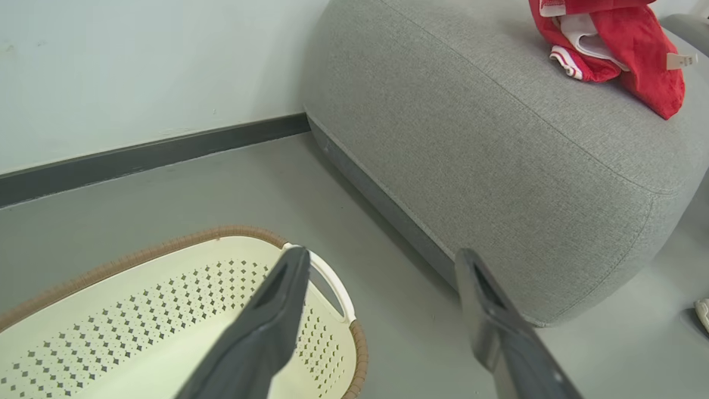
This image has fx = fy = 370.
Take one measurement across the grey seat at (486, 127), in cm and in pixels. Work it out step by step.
True size ≈ 52.4 cm
Edges: (312, 44), (678, 219)
Apparent size = sqrt((678 - 312)^2 + (219 - 44)^2) = 406 px
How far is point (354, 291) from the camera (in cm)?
56.8
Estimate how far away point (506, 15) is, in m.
0.483
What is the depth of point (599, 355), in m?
0.633
